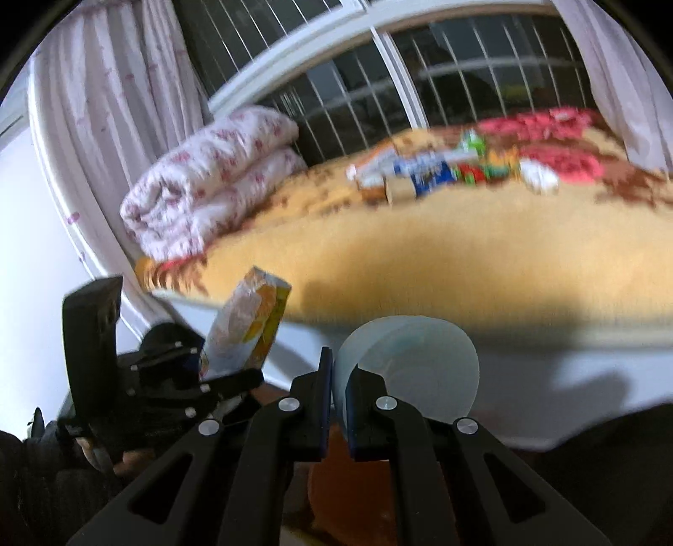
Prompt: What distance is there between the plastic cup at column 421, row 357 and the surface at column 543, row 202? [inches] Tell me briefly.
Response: I'd say 8.9 inches.

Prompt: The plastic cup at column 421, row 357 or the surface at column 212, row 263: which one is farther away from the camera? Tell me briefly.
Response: The more distant is the surface at column 212, row 263.

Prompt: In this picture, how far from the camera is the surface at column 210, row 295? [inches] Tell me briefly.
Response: Estimated at 15.2 inches.

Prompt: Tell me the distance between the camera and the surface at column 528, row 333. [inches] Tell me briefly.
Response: It's roughly 6.0 inches from the lens.

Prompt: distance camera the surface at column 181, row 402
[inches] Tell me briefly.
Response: Its depth is about 5.4 inches.

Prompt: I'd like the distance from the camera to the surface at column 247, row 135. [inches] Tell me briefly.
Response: Looks like 25.7 inches.

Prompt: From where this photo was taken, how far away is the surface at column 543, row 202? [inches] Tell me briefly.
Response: 7.5 inches, roughly.

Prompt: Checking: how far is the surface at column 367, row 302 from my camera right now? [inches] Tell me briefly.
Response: Somewhere near 8.7 inches.

